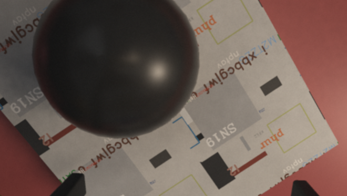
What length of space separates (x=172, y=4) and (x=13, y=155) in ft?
0.46

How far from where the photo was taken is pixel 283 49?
0.459ft

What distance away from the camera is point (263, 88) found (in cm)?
14.3

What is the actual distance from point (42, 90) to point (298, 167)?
0.494ft

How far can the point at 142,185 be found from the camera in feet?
0.49

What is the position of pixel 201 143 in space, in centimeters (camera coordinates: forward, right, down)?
(14.7, 1.8, 2.8)

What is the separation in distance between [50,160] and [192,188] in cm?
8.8

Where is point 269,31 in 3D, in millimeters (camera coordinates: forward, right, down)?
(138, 57, -39)

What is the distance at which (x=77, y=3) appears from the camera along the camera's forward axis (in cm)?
7.6

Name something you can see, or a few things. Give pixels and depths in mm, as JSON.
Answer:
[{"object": "book", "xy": [188, 157], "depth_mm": 148}, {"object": "ball", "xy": [115, 56], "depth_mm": 73}]

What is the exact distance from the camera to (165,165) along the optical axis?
0.15 metres

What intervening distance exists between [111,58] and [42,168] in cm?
12.2

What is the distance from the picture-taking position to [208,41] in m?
0.14

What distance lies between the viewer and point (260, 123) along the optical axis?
0.15 m

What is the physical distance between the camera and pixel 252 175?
15.1 centimetres
